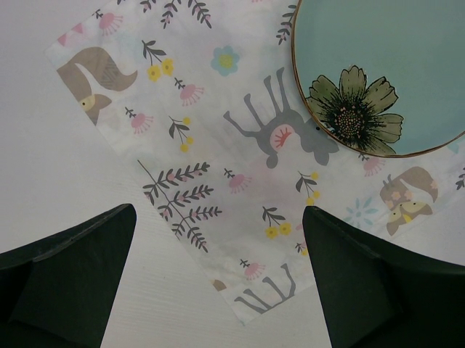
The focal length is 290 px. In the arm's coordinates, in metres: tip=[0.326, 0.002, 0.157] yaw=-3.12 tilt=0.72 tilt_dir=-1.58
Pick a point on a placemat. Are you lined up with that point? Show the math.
Placemat: at (219, 145)
Going straight down, the gripper lands at: (220, 173)
Gap right in the image ≈ -0.001 m
Gap up in the image ≈ 0.028 m
Image right, in the arm's axes = (cos(yaw), sin(yaw)) = (cos(-3.12), sin(-3.12)) = (-1.000, -0.022)
Image up, in the arm's axes = (-sin(yaw), cos(yaw)) = (0.022, -1.000)
Move = gap right × image right + gap up × image up = -0.001 × (-1.000, -0.022) + 0.028 × (0.022, -1.000) = (0.002, -0.028) m
Goal = tip + move = (0.326, 0.002) + (0.002, -0.028) = (0.328, -0.026) m
Distance to move = √(0.002² + (-0.028)²) = 0.028 m
Lined up (within 0.02 m)? 0.028 ≥ 0.02, so no
